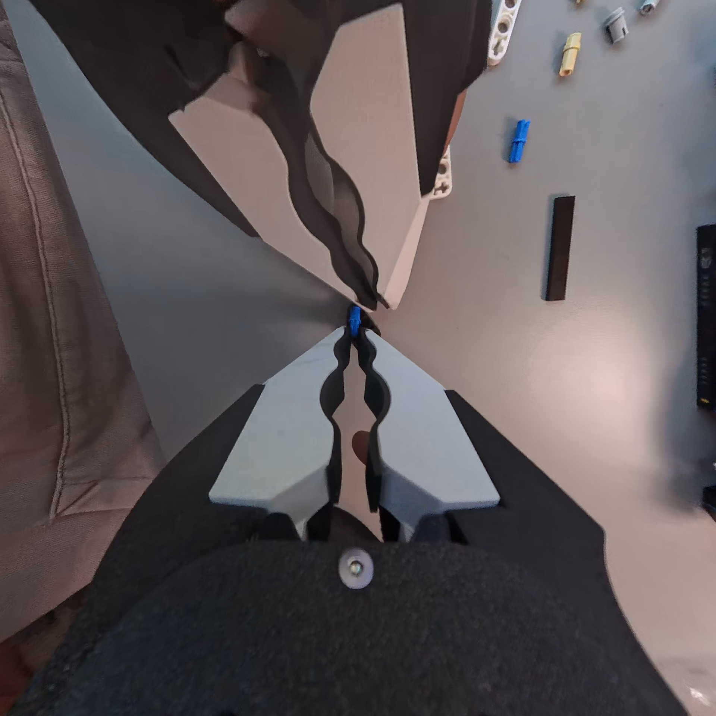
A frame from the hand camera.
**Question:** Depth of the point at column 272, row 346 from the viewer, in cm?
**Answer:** roughly 16.7 centimeters

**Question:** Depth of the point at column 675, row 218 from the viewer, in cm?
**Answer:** roughly 14.2 centimeters

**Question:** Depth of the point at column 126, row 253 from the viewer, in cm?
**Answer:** roughly 15.6 centimeters

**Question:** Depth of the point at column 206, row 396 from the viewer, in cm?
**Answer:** roughly 17.6 centimeters

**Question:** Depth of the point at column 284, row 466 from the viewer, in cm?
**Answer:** roughly 7.1 centimeters

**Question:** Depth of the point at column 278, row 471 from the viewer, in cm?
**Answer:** roughly 6.9 centimeters

